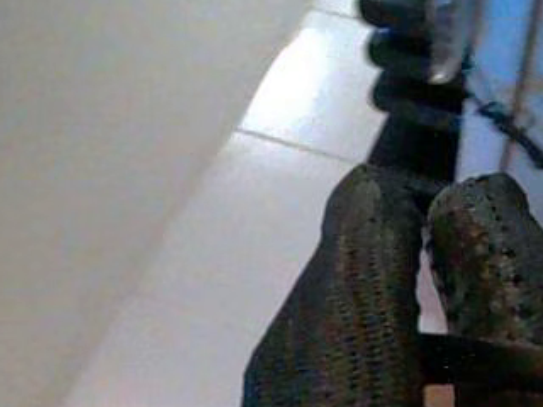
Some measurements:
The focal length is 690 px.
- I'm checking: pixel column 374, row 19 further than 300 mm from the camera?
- Yes
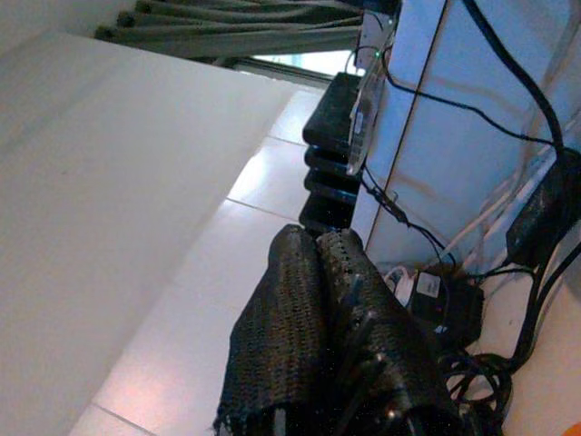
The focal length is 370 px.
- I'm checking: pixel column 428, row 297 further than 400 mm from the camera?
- Yes
